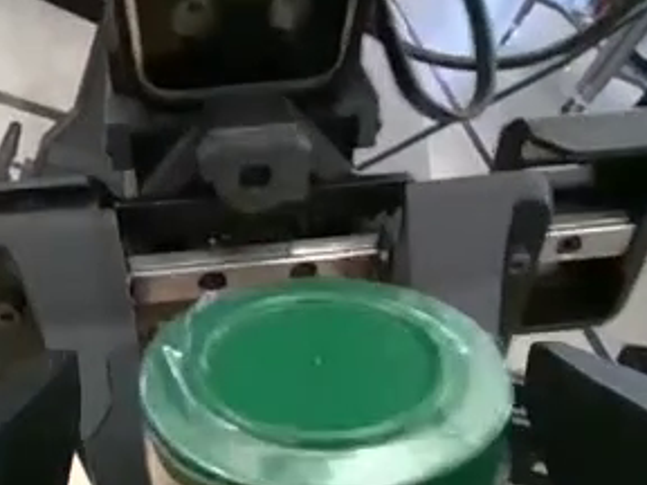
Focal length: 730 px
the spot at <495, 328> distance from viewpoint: 0.136 m
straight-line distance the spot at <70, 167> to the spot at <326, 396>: 0.446 m
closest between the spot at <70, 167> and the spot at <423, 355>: The spot at <423, 355>
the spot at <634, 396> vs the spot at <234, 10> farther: The spot at <234, 10>
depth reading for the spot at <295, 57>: 0.144 m
